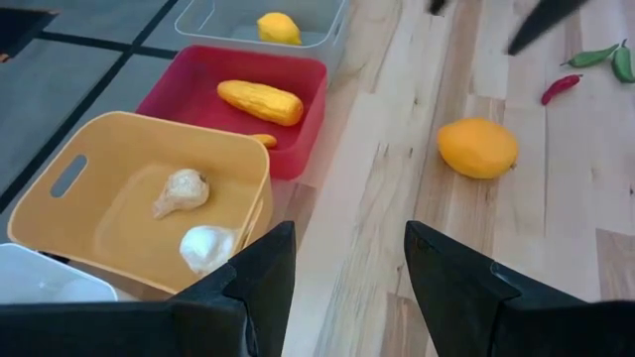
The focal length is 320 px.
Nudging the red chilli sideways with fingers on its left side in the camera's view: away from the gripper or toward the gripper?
away from the gripper
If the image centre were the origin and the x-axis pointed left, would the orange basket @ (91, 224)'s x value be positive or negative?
positive
